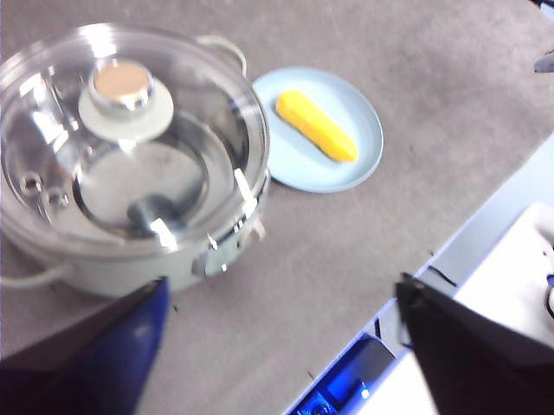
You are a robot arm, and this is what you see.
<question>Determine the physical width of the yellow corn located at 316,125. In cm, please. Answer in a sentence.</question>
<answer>A grasp on the yellow corn located at 316,125 requires a jaw opening of about 4.0 centimeters.</answer>
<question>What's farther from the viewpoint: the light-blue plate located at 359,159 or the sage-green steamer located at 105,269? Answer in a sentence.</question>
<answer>Of the two, the light-blue plate located at 359,159 and the sage-green steamer located at 105,269, the farther is the light-blue plate.</answer>
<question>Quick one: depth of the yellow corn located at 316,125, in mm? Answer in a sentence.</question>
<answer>The yellow corn located at 316,125 has a depth from the camera of 517 millimeters.</answer>
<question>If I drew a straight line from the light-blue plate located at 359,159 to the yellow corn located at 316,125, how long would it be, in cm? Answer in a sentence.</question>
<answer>Measured point to point, the light-blue plate located at 359,159 and the yellow corn located at 316,125 are 7.6 centimeters apart.</answer>
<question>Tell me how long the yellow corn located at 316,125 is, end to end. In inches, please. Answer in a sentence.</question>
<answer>Based on the photo, the length of the yellow corn located at 316,125 is estimated at 5.3 inches.</answer>
